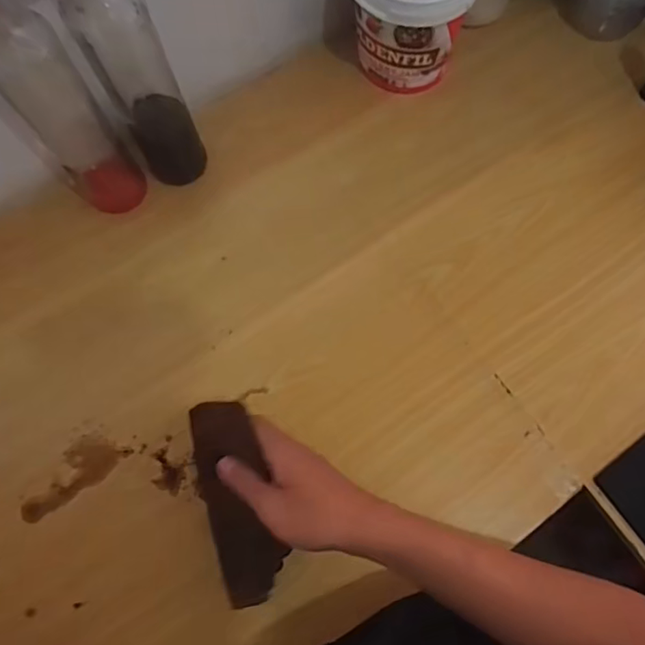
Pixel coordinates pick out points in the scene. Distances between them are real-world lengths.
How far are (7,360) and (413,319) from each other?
378mm

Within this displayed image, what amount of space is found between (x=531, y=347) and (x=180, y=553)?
0.373m

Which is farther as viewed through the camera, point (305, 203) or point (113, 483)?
point (305, 203)

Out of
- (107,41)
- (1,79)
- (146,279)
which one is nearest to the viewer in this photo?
(1,79)

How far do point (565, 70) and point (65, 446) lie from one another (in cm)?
67.3

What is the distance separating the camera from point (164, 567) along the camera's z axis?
18.79 inches

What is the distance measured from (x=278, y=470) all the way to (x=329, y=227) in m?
0.269

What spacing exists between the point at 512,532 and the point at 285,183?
16.25 inches

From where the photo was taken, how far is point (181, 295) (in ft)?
1.802

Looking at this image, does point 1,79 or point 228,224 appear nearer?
point 1,79

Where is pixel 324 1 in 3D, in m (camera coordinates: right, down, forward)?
(0.005, -0.356, 0.610)

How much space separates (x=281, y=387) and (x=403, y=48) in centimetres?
36.1

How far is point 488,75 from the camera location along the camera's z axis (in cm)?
63.0

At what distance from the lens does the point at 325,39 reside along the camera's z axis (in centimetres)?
63.0

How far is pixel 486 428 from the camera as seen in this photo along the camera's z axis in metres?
0.494

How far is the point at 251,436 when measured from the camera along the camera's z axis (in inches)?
16.95

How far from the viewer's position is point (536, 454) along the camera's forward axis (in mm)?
482

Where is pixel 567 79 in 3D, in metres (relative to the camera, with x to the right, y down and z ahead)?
(0.293, -0.291, 0.621)

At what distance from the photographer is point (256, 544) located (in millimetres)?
425

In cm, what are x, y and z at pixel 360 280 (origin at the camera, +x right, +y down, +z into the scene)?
(4.0, -4.3, 55.4)

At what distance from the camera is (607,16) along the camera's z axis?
24.18 inches

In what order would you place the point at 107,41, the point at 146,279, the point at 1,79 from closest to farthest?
the point at 1,79, the point at 107,41, the point at 146,279

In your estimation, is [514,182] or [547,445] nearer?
[547,445]
